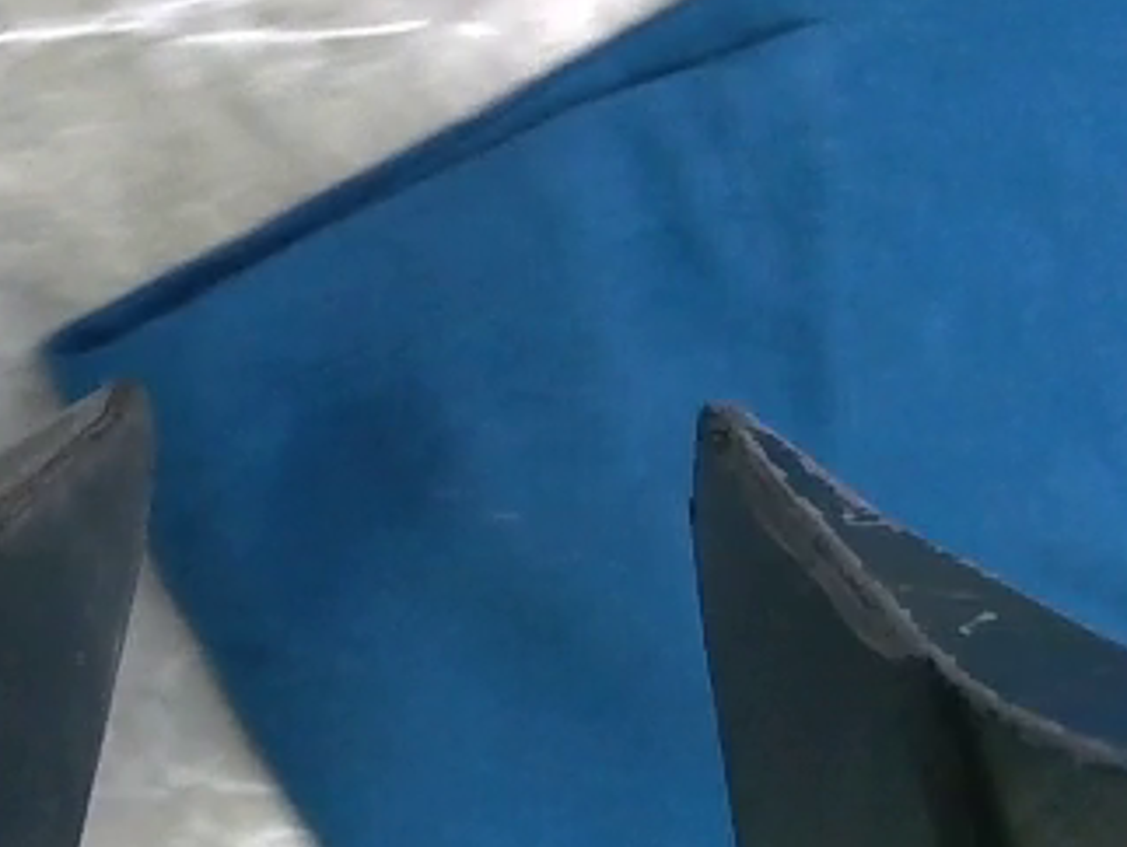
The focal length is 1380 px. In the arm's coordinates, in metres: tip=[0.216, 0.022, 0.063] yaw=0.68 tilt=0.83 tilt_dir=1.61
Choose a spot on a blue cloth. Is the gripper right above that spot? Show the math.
Blue cloth: at (995, 187)
Where the gripper would land: (230, 314)
Offset right in the picture ≈ 0.157 m
Offset up in the picture ≈ 0.004 m
Picture right, in the arm's axes = (cos(yaw), sin(yaw)) = (cos(0.68), sin(0.68)) = (0.778, 0.629)
Picture up, in the arm's axes = (-sin(yaw), cos(yaw)) = (-0.629, 0.778)
Move = offset right × picture right + offset up × picture up = 0.157 × (0.778, 0.629) + 0.004 × (-0.629, 0.778) = (0.120, 0.102) m
Target = tip + move = (0.216, 0.022) + (0.120, 0.102) = (0.336, 0.124) m
Distance to move = √(0.120² + 0.102²) = 0.157 m
Lined up (within 0.02 m)? 0.157 ≥ 0.02, so no
